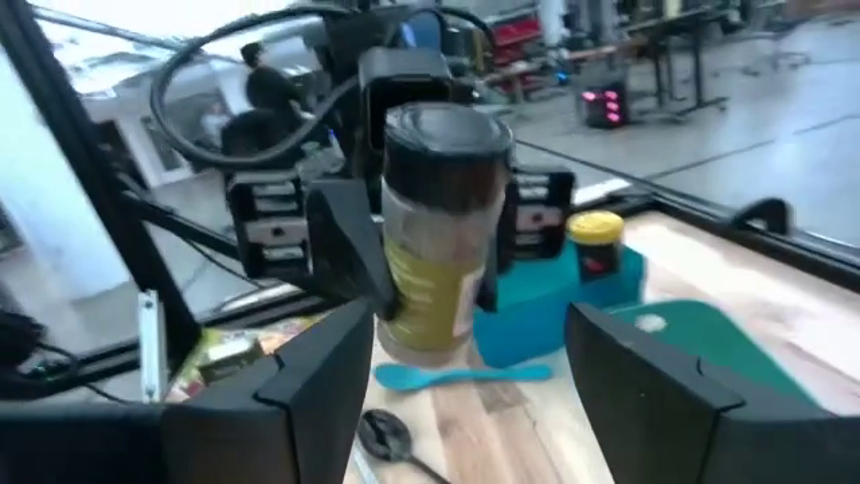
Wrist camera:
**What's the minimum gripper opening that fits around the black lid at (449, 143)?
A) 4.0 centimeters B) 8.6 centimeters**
A)

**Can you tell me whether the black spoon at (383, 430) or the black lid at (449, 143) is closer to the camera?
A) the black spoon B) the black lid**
B)

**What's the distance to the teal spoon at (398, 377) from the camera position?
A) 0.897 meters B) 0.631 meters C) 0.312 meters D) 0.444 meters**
D)

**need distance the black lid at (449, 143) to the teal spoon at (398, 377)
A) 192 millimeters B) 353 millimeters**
B)

